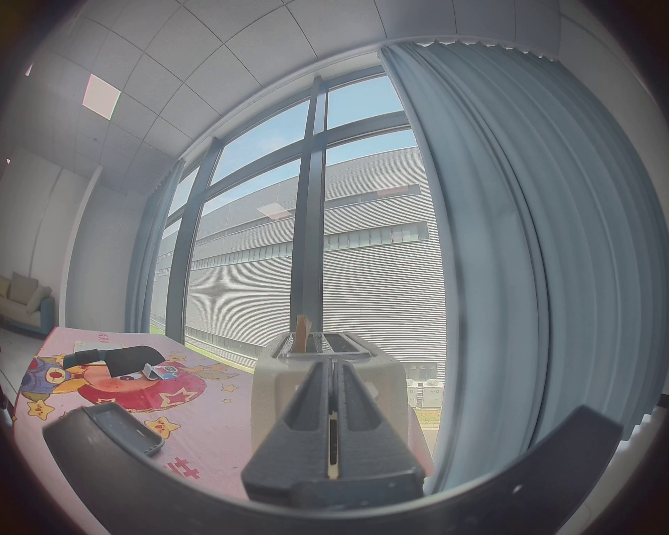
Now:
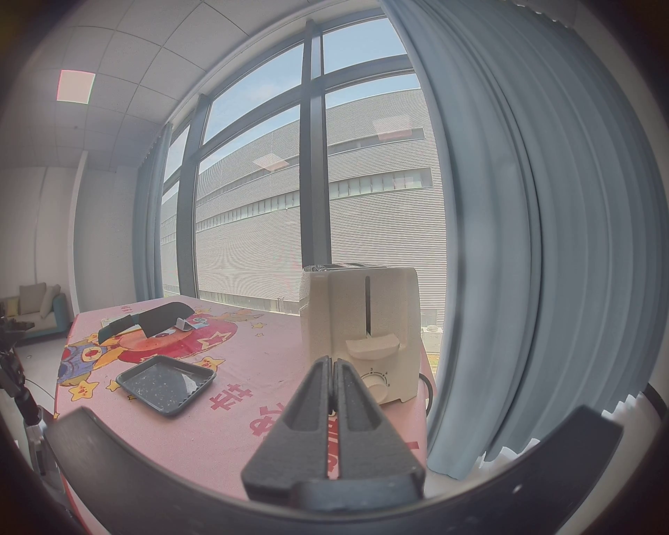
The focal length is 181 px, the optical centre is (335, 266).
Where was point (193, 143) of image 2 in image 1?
[201, 183]
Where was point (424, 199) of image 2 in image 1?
[421, 251]
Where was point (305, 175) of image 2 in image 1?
[299, 227]
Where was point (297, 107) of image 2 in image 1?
[299, 160]
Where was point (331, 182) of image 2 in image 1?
[330, 234]
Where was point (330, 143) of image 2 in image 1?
[330, 198]
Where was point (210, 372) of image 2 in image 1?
[159, 439]
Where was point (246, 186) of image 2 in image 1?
[244, 232]
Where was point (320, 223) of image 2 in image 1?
[312, 278]
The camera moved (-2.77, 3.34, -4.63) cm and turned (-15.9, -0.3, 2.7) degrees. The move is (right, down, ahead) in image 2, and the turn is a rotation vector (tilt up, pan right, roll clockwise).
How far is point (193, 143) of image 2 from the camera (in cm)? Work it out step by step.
Match in image 1: (201, 183)
Lens distortion: too large to triangulate
Estimated depth ≈ 133.3 cm
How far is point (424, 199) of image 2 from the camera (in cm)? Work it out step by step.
Match in image 1: (421, 251)
Lens distortion: too large to triangulate
Estimated depth ≈ 64.1 cm
